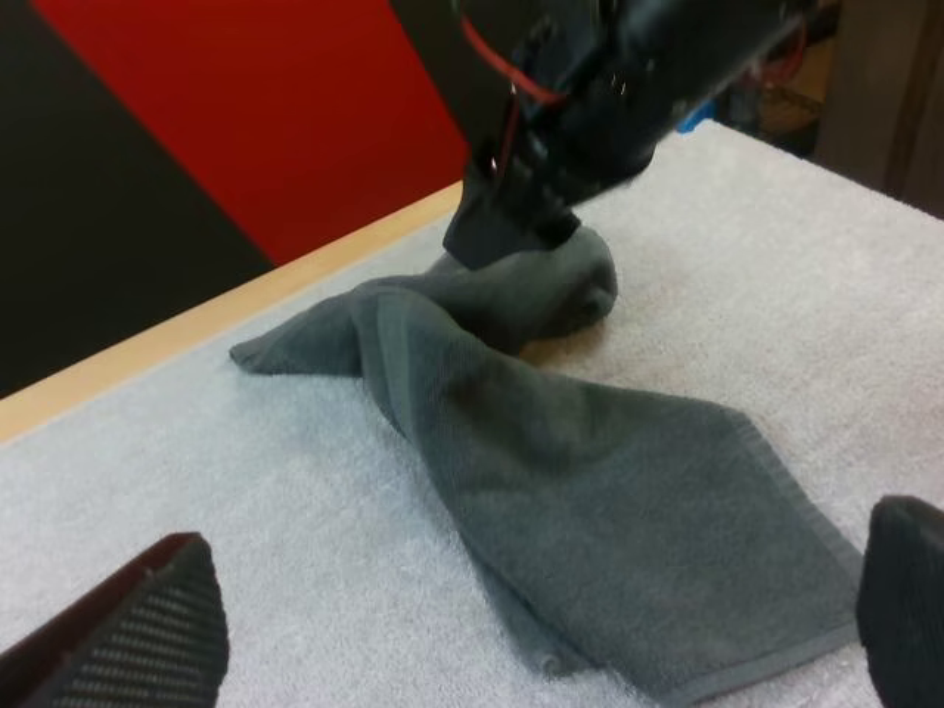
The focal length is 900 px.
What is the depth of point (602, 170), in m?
0.371
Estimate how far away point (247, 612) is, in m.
0.497
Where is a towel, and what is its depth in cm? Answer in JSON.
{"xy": [646, 545], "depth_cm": 48.1}
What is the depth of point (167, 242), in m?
0.996
